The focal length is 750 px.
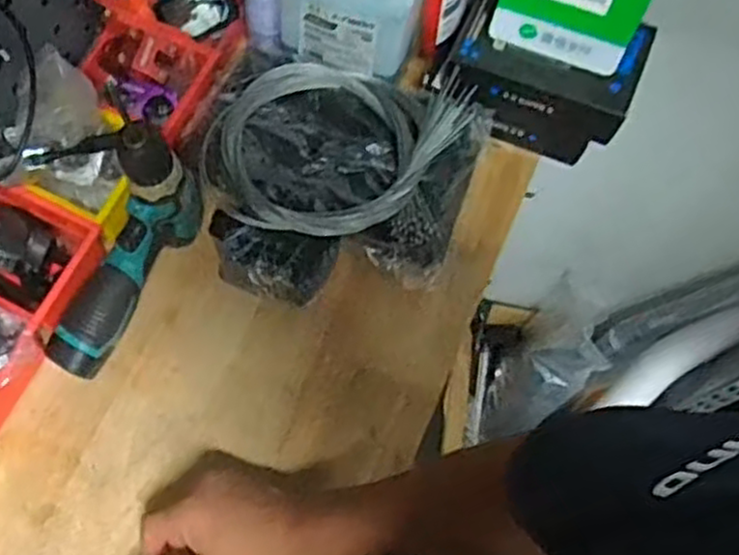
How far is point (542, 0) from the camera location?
673mm

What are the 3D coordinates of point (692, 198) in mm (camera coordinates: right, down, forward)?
(375, -92, 967)

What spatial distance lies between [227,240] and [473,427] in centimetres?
75.9

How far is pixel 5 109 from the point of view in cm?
65.0

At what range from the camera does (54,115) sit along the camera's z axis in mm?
621

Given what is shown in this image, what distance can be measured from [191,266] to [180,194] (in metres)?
0.102

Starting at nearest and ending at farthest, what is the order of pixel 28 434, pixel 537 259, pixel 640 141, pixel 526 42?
1. pixel 28 434
2. pixel 526 42
3. pixel 640 141
4. pixel 537 259

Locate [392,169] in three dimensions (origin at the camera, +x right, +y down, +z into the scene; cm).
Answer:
(1.8, -9.6, 69.0)

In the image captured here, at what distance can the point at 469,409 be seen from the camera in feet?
4.255

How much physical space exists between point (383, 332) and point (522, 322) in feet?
2.017

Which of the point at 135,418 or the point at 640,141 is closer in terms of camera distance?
the point at 135,418

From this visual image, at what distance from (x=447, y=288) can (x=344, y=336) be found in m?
0.104

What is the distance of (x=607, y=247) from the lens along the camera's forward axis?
1.072 meters

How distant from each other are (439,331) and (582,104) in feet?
0.763

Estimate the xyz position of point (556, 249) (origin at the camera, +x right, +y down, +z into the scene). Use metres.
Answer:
(0.261, -0.038, 1.134)

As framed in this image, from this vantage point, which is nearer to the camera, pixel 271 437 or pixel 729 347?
pixel 271 437

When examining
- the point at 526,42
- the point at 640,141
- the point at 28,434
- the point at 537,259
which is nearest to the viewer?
the point at 28,434

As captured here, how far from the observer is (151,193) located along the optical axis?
1.893 ft

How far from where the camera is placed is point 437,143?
0.675 m

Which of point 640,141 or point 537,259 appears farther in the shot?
point 537,259

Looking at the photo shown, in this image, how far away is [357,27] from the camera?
2.186ft

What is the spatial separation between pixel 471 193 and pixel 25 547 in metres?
0.508

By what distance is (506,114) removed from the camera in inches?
29.23
